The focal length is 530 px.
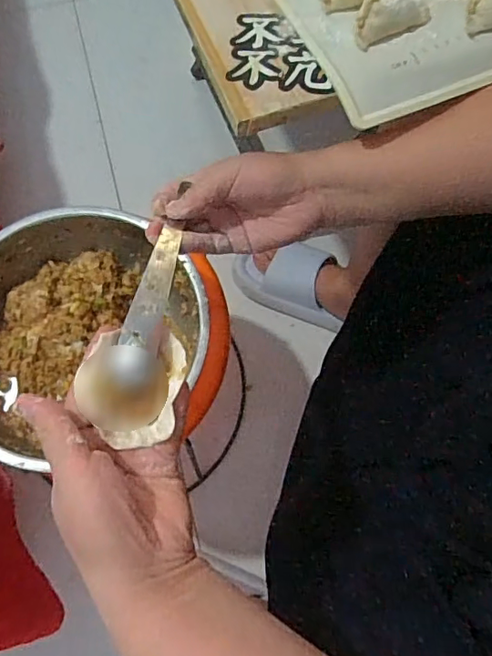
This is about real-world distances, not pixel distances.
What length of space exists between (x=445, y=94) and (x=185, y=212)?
0.199m

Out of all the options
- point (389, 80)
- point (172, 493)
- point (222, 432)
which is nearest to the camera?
point (172, 493)

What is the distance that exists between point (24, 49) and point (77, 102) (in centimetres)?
14.3

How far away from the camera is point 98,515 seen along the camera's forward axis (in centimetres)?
27.0

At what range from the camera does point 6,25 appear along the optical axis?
972 mm

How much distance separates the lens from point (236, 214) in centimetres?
39.0

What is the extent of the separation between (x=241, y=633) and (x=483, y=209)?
12.32 inches

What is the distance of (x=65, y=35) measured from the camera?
0.998 meters

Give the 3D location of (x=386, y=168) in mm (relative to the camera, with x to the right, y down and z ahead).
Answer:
(98, -114, 367)

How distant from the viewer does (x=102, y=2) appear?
3.187ft

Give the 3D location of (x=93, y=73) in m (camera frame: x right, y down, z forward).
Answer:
(-0.318, -0.531, 1.024)

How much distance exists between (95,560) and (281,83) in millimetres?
308

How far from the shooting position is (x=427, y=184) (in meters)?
0.372

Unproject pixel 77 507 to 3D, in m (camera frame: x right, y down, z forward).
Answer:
(-0.085, 0.087, 0.269)

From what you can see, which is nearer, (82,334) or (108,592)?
(108,592)

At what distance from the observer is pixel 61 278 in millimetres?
496

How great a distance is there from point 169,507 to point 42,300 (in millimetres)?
263

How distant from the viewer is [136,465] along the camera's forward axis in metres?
0.316

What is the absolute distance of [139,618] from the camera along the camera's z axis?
0.266 meters

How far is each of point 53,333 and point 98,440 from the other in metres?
0.199

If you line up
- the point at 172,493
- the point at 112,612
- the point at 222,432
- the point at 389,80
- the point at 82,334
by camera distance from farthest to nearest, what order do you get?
the point at 222,432, the point at 82,334, the point at 389,80, the point at 172,493, the point at 112,612

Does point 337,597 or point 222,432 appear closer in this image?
point 337,597

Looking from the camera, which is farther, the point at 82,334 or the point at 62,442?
the point at 82,334
